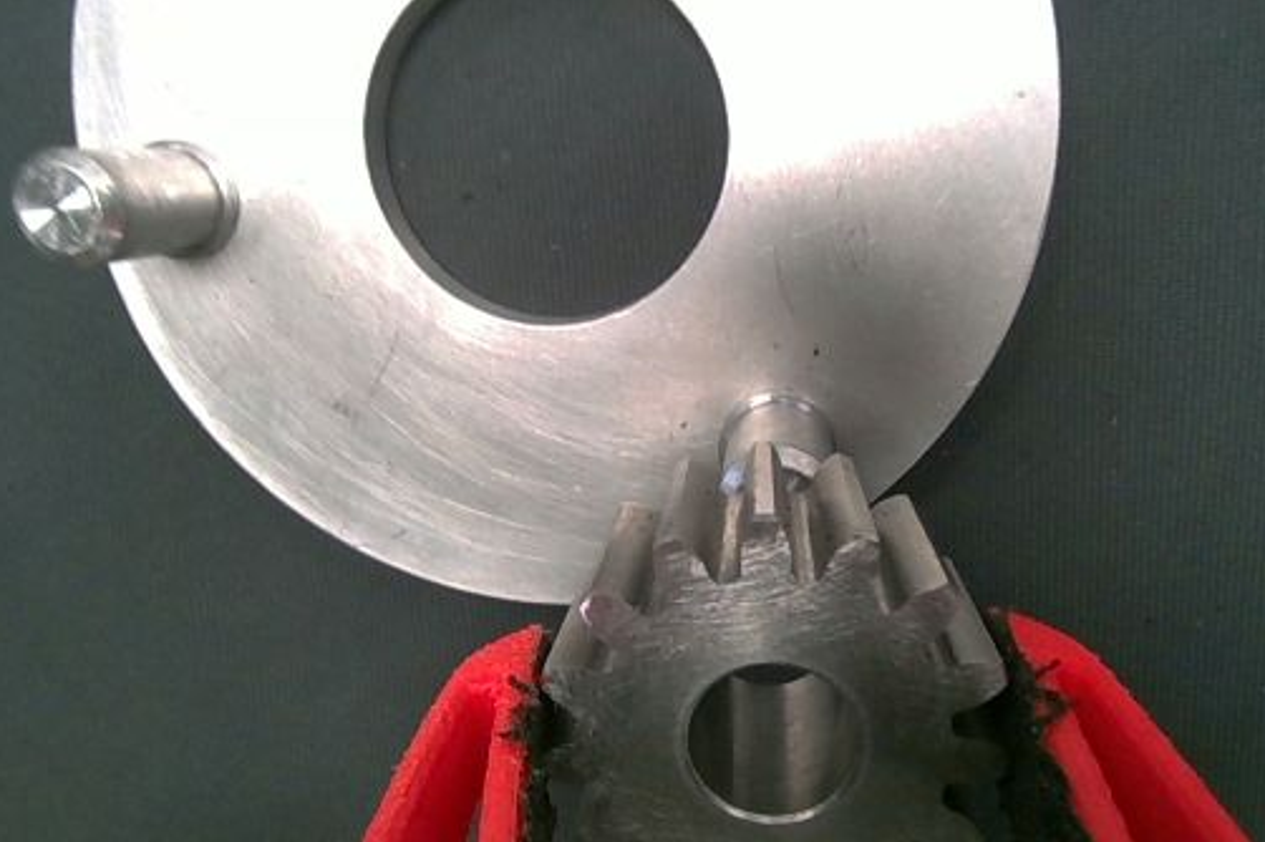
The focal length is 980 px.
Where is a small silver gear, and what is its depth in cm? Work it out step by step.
Position in the image: (769, 654)
Endpoints: (559, 760), (987, 632)
Size in the image = sqrt((987 - 559)**2 + (760 - 632)**2) = 447 px
Real size ~ 3.9 cm
Depth = focal length * real size / size in the image = 980 * 3.9 / 447 = 8.6 cm
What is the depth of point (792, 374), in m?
0.13
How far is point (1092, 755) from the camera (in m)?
0.07
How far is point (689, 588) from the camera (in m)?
0.08
